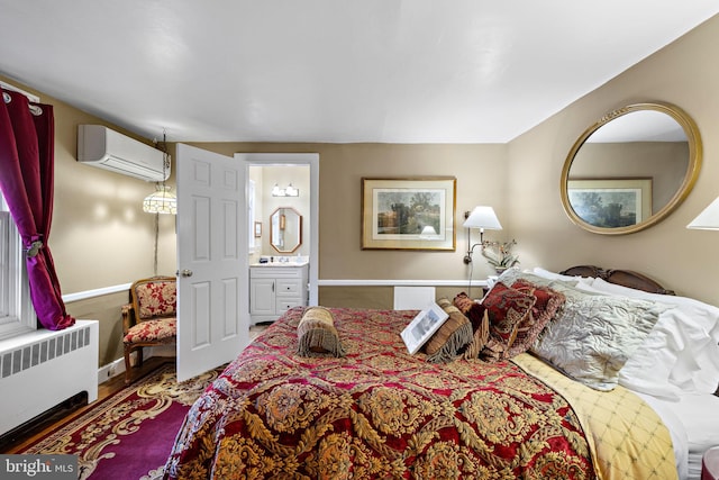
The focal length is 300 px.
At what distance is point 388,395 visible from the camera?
1183mm

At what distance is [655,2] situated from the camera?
1351 mm

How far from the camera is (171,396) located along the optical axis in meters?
2.46

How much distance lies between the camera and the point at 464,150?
11.2 feet

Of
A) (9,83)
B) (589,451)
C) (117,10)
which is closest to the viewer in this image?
(589,451)

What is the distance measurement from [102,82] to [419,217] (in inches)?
117

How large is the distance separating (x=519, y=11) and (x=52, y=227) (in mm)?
3463

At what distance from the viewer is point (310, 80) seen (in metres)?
2.06

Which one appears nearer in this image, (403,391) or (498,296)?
(403,391)

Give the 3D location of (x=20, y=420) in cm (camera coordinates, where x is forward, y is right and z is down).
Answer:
(186, -214, 114)

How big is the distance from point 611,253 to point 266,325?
14.0 ft

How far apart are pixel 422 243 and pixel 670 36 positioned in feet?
7.71

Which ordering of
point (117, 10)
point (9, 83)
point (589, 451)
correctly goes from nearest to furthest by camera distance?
point (589, 451), point (117, 10), point (9, 83)

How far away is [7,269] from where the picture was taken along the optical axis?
83.2 inches

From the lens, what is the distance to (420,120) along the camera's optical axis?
276 cm

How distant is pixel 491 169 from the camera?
3395mm

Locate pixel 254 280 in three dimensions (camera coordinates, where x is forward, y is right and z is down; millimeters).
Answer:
(4379, -1558, 600)

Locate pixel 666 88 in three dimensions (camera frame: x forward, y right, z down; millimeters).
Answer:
(1639, 1705, -842)

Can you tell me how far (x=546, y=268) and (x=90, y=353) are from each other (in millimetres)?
3827

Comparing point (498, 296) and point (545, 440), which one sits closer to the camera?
point (545, 440)

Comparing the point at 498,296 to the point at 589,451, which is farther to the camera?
the point at 498,296

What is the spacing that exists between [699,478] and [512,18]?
2.08m

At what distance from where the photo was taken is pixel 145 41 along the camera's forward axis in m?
1.66
